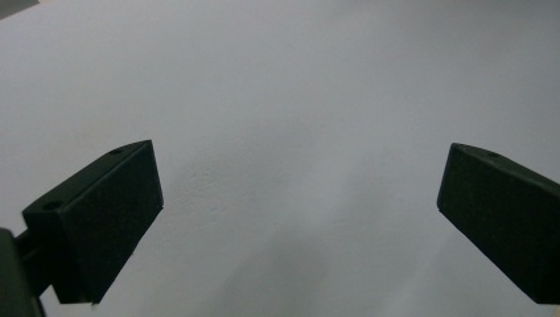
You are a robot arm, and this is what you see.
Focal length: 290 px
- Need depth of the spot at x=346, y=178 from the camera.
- approx. 164 mm
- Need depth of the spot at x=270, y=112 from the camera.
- approx. 198 mm
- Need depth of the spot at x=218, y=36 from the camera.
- approx. 256 mm
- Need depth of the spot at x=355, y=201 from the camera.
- approx. 156 mm
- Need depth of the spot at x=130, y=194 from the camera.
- approx. 78 mm
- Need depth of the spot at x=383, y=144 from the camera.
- approx. 174 mm
